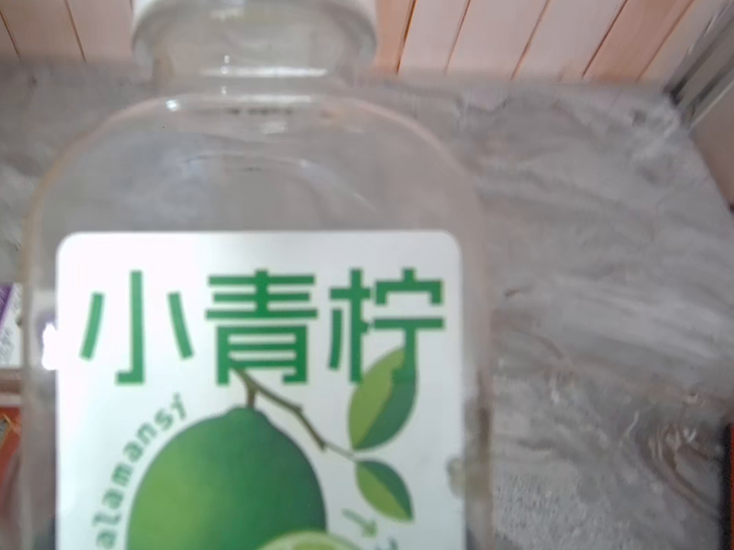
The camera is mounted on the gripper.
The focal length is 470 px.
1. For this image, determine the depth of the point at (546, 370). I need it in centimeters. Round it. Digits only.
35
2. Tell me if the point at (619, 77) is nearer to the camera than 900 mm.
yes
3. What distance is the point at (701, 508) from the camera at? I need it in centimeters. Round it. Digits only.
32
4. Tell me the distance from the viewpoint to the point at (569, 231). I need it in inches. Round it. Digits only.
16
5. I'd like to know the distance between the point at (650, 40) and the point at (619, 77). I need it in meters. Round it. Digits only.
0.04
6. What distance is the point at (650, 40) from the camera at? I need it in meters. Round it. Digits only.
0.51
